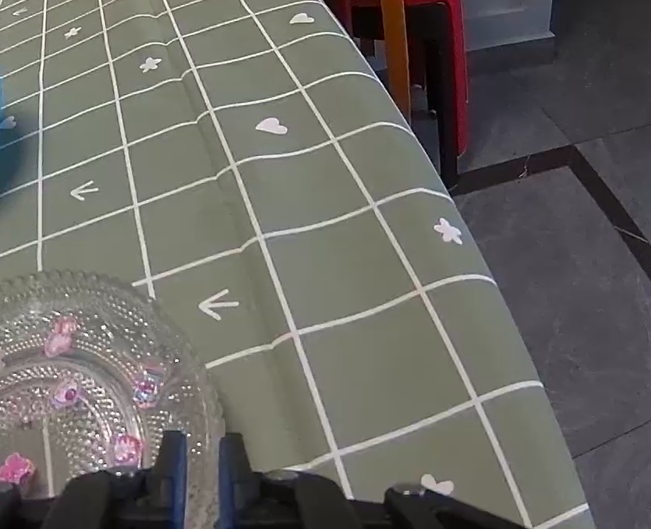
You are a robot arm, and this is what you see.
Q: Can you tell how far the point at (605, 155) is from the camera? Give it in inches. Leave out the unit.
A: 51.2
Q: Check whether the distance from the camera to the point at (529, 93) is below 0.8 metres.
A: no
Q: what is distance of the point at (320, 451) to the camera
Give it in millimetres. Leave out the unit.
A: 183
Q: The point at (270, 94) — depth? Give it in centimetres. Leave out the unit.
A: 30.4
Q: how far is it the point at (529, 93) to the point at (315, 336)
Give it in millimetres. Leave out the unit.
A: 1445
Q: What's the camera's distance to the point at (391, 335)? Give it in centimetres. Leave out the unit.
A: 20.8
